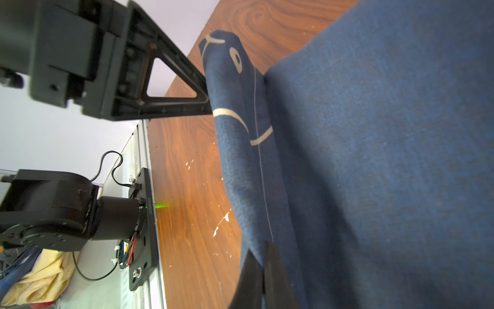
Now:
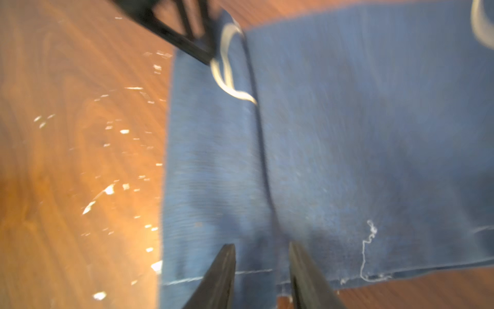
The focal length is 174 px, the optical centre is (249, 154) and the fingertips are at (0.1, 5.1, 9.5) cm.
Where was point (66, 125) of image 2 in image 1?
[200, 166]
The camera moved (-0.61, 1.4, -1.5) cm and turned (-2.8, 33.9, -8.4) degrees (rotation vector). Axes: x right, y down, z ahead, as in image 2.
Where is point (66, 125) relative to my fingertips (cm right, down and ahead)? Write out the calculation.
In image 1: (200, 166)
Lens distortion: small
Corrected for the turn = (200, 166) rotated by (2.8, -33.9, 8.4) degrees = (44, 140)
Parallax in x = 44 − 66 = -22 px
Pixels from centre = 44 − 249 = -205 px
Depth = (focal length × move right − pixels from centre × move ahead) ÷ parallax = (174 × (-0.61) − (-205) × (-1.5)) ÷ (-22) = (-106.14 − 307.5) ÷ (-22) = -413.64 ÷ (-22) = 18.8 cm
Right of the camera ≈ -19.9 cm
Down from the camera ≈ -2.9 cm
Offset = (right, down, depth) − fingertips = (-19.9, -2.9, 18.8) − (0.1, 5.1, 9.5) = (-20.0, -8.0, 9.3) cm
Between the fingers? no
